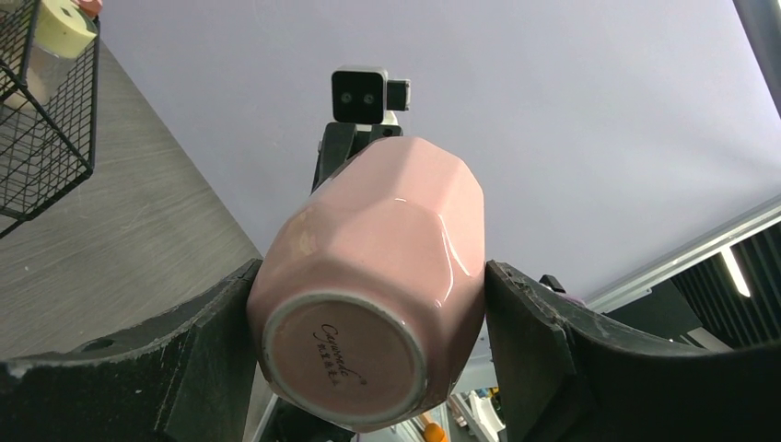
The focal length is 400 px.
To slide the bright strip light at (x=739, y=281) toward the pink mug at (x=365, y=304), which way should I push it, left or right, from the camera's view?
left

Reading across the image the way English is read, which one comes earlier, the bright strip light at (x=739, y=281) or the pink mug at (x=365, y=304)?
the pink mug

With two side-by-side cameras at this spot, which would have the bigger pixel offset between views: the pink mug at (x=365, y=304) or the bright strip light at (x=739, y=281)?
the pink mug

